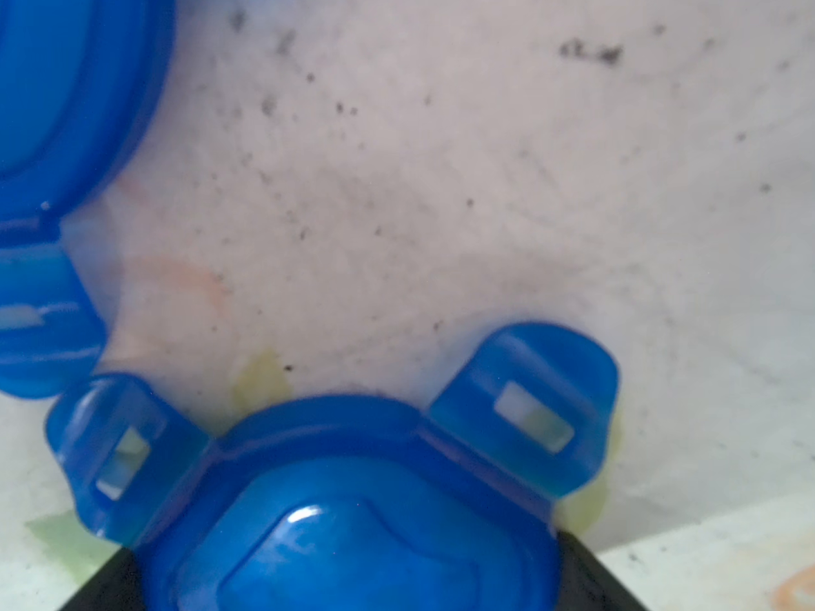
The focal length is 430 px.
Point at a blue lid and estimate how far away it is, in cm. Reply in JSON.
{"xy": [342, 540], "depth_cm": 7.8}
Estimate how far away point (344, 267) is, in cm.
7.2
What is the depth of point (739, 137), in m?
0.065
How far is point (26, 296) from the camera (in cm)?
6.6
